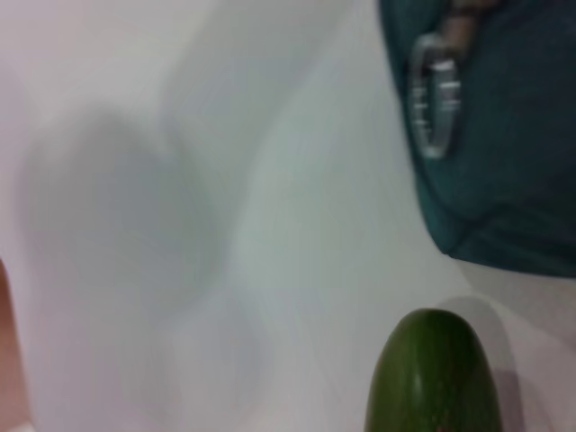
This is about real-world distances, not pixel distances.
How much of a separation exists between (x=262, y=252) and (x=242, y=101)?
0.080 m

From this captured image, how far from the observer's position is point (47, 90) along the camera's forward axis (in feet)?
1.080

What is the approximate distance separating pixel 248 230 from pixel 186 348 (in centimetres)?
6.6

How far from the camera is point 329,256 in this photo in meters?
0.253

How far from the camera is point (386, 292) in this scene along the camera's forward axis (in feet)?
0.791

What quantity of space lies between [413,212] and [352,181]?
0.032m

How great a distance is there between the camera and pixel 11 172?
32.5cm

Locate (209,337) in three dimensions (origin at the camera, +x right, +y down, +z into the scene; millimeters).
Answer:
(-42, 59, 267)

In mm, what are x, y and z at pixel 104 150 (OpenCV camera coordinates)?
(-106, -38, 305)

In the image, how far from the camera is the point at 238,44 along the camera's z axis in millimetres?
288

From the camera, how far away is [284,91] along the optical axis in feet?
0.899

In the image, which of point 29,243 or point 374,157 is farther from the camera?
point 29,243

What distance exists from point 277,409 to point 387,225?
0.319 ft

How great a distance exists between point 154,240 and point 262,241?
0.062m

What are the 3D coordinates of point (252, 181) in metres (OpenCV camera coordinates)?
(-0.021, -0.019, 0.273)

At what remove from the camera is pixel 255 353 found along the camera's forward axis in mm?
258

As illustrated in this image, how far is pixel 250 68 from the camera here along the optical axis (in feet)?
0.927

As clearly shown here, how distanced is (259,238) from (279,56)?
9.3cm

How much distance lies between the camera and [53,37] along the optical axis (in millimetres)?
340
